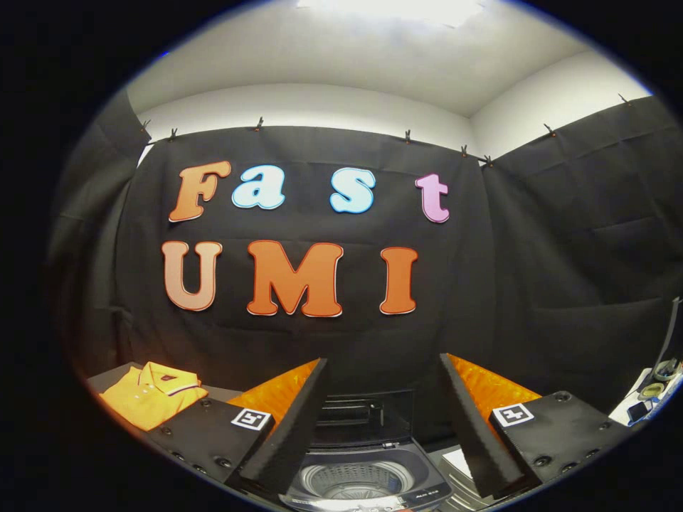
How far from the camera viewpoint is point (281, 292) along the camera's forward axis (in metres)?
0.856

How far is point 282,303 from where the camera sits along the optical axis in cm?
85.0

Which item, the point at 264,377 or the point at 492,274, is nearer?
the point at 264,377

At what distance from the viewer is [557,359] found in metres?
0.541

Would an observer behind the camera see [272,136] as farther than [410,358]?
Yes

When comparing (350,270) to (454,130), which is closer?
(350,270)

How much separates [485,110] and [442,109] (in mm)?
497

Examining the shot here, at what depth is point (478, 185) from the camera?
1.128 meters

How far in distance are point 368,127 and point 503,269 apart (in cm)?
164.7

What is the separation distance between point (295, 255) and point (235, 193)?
435mm

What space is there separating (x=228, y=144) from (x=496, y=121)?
2.215 m

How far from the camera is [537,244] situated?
0.778m

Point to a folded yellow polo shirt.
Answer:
[150, 392]

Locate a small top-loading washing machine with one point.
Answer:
[363, 483]

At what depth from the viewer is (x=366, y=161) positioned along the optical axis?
1.055 meters

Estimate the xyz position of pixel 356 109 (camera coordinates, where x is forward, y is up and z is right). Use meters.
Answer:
(1.726, 1.525, 0.061)

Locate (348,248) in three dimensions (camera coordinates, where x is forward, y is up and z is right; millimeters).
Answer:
(926, 34, 26)

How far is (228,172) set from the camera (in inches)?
37.53

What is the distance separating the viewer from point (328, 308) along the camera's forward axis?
0.868m
